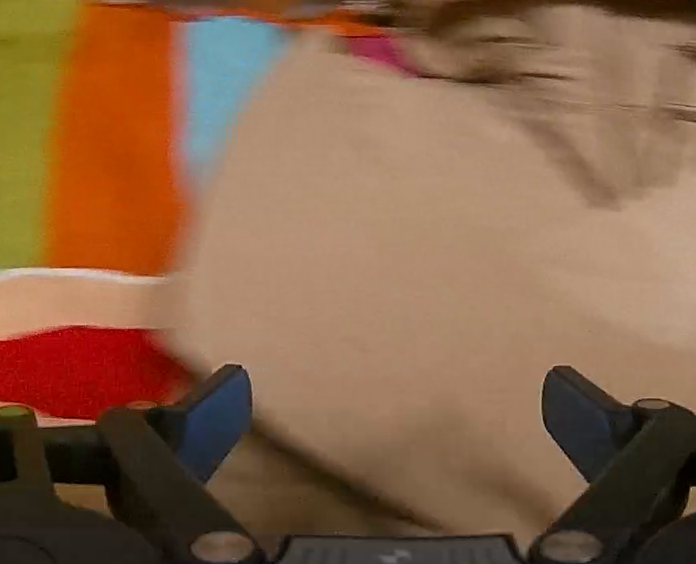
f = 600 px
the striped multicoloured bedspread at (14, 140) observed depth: 30.0 cm
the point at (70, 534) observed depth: 6.1 cm
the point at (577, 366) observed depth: 30.5 cm
